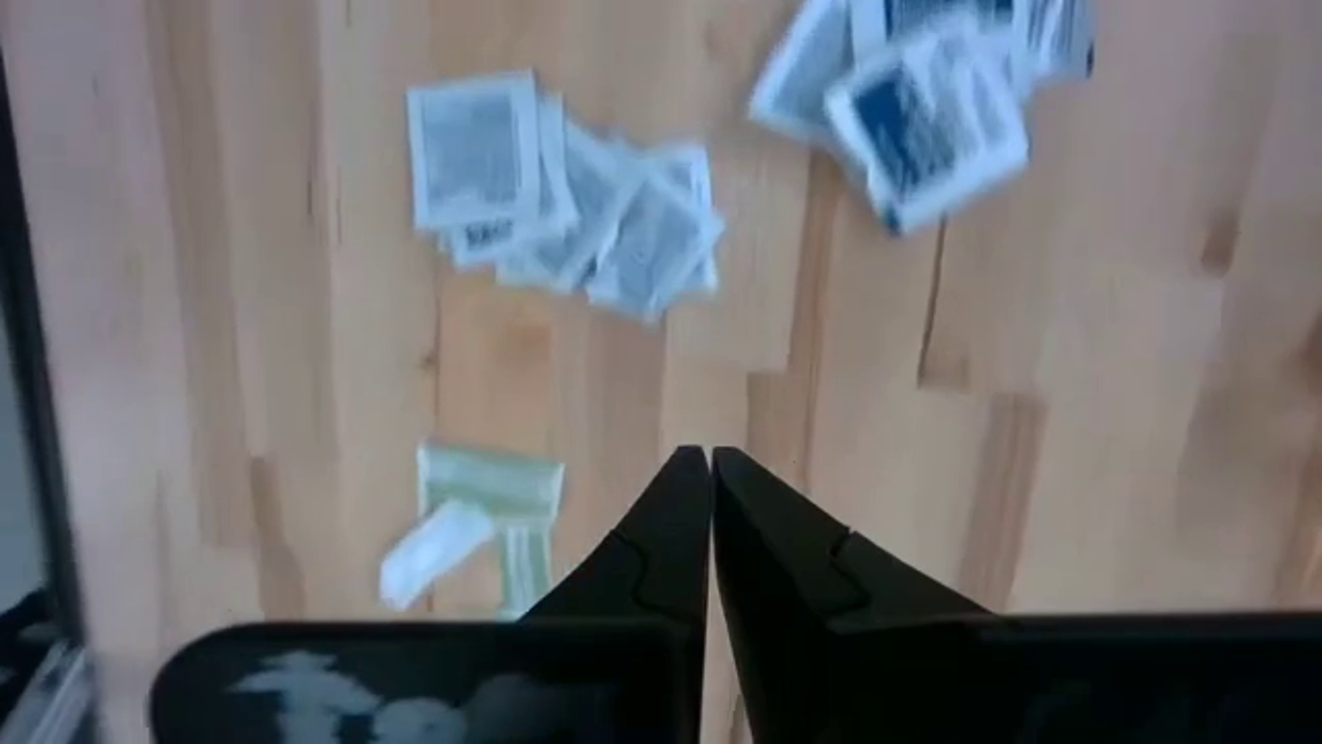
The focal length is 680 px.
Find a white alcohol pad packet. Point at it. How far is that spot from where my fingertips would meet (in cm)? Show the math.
Where the fingertips would meet: pixel (721, 485), depth ≈ 10.9 cm
White alcohol pad packet: pixel (469, 114), depth ≈ 23.5 cm
Ahead = object depth - fingertip depth = 23.5 - 10.9 = 12.6 cm
Right of the fingertips ≈ -7.6 cm
Down from the fingertips ≈ -10.8 cm
Straight-line distance = √(ahead² + right² + down²) = √(12.6² + (-7.6)² + (-10.8)²) = 18.3 cm
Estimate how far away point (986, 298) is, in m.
0.220
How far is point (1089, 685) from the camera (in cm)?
3.7
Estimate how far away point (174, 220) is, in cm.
26.8
